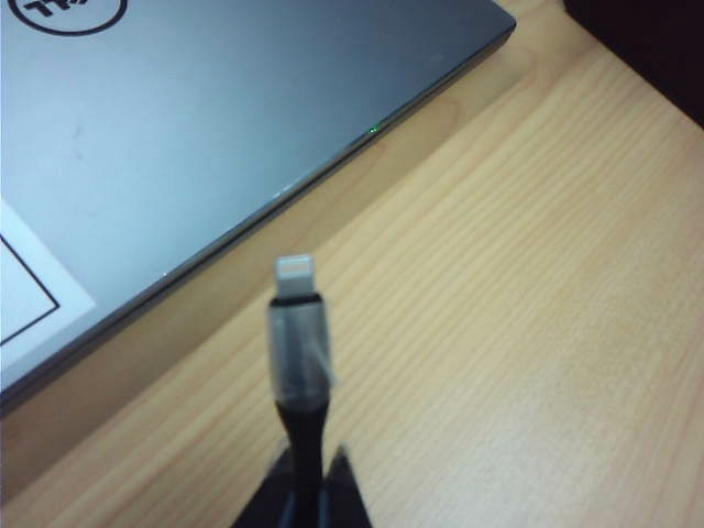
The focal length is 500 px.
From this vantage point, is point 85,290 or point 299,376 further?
point 85,290

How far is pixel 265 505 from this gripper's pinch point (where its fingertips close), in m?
0.02

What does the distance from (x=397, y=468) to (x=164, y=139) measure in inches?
5.25

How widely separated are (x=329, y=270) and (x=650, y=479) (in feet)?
0.44

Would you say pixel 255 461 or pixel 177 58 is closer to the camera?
pixel 255 461

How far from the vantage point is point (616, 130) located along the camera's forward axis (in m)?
0.26

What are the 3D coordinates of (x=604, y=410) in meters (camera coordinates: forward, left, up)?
(0.183, -0.089, -0.053)

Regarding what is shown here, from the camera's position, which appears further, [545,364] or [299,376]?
[545,364]

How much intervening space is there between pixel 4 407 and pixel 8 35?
130mm

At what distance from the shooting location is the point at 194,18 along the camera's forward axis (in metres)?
0.20

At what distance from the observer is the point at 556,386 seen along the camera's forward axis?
0.18 metres

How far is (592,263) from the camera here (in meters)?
0.21

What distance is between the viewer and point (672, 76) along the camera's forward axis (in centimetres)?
27.1

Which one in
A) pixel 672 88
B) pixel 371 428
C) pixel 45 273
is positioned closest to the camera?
pixel 45 273

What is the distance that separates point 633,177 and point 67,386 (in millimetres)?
250

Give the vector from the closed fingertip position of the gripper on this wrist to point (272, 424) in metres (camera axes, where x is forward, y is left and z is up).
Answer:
(0.061, 0.019, -0.012)

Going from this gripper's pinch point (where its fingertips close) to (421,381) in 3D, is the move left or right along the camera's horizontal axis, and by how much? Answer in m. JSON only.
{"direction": "right", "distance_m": 0.030}

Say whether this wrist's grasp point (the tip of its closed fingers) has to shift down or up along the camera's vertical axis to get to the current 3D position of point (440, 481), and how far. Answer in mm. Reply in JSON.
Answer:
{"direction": "down", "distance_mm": 31}

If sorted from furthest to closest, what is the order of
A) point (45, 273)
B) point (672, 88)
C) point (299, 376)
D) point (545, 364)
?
point (672, 88) > point (545, 364) > point (45, 273) > point (299, 376)

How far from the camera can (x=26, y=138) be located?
15.9 centimetres

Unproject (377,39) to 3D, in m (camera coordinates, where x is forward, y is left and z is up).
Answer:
(0.218, -0.007, 0.099)

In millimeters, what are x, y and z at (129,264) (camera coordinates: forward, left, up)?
(149, 69, 0)

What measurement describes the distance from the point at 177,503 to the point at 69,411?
0.134 feet

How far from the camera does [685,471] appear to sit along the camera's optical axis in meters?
0.18

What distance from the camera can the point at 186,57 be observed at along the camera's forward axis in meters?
0.19

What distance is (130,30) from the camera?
189 millimetres

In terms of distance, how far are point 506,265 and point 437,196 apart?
0.04 metres
